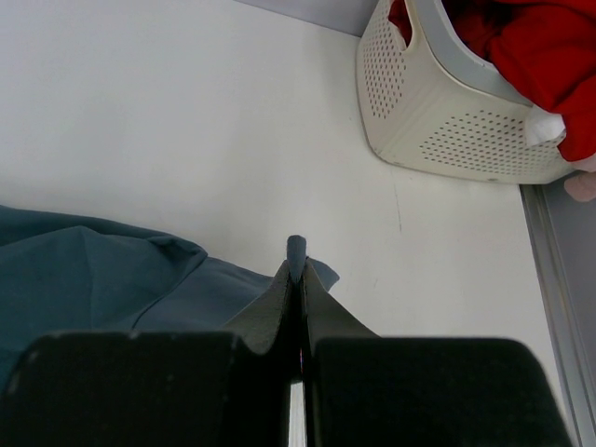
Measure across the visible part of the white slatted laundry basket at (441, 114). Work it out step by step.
Physical size ≈ 29.8 cm
Edge pixels: (365, 29), (504, 182)
Size in pixels = sqrt((504 - 365)^2 + (182 - 29)^2) = 207 px
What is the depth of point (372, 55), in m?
0.49
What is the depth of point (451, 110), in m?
0.39
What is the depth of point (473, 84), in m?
0.34
